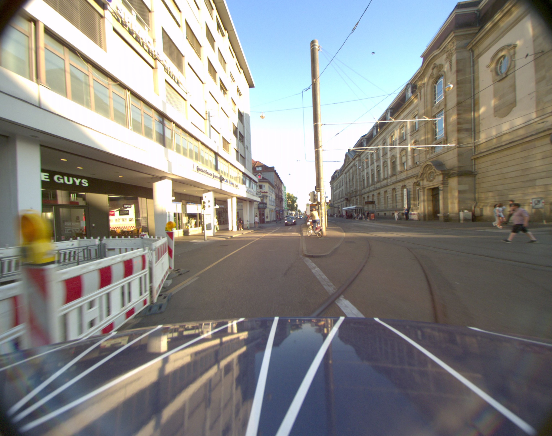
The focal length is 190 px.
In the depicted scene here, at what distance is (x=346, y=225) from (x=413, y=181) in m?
14.3

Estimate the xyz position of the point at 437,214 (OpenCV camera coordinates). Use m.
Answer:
(18.92, -0.62, 22.79)

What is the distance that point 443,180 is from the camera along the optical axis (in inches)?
800

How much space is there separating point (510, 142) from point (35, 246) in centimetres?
2829

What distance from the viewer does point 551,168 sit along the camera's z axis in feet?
43.1

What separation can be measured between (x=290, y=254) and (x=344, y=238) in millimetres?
5432

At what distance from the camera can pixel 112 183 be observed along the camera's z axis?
11903 mm

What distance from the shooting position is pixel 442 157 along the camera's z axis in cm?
2109

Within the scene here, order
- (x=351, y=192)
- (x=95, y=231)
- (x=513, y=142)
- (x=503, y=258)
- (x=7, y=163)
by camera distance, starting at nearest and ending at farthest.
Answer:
(x=7, y=163) → (x=503, y=258) → (x=95, y=231) → (x=513, y=142) → (x=351, y=192)

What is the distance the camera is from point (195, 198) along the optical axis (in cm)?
2128

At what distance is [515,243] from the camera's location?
810 centimetres

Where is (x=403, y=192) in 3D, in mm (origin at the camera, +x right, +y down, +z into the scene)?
(20224, -4361, 31127)

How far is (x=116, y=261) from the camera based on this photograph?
258 inches

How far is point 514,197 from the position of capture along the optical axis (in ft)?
50.8

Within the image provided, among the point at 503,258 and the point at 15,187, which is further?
the point at 503,258

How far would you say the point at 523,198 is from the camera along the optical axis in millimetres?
14774

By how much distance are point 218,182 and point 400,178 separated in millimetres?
28799

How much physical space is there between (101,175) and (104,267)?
588 centimetres

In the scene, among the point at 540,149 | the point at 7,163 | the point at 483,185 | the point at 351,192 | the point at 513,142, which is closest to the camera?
the point at 7,163

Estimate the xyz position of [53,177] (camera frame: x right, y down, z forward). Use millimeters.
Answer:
(-10486, -1985, 9111)

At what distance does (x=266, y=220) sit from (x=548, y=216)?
39895 millimetres

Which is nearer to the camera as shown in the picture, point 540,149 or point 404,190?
point 540,149
